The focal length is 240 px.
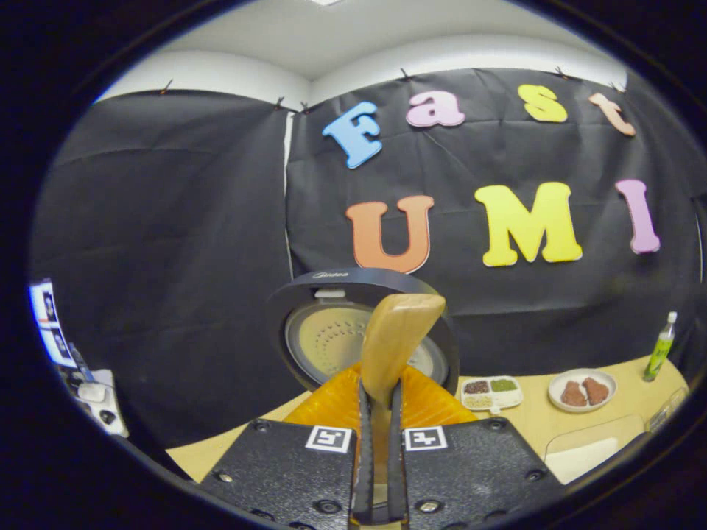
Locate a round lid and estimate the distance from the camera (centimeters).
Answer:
[346,335], 19.3 centimeters

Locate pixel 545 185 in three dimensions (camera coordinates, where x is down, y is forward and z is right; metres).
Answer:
(-0.306, 0.541, 0.616)

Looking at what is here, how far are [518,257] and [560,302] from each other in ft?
0.741

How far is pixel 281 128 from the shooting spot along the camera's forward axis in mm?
869

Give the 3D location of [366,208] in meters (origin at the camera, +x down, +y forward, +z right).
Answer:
(-0.221, 0.799, 0.042)

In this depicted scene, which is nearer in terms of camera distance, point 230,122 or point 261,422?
point 261,422

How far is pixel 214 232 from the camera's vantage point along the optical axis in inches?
27.15

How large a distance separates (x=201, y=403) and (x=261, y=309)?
0.476 metres

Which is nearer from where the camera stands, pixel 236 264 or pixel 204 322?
pixel 204 322

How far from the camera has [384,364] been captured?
0.096m

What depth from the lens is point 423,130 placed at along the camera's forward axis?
707 mm

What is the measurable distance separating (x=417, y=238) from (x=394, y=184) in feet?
0.757

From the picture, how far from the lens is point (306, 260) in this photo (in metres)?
0.865

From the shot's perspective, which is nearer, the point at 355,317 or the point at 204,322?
the point at 355,317

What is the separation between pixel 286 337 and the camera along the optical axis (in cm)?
22.1

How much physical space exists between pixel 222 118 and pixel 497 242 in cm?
114.8

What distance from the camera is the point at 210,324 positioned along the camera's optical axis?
650mm

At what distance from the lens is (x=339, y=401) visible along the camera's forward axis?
0.091 m

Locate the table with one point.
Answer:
(538,422)
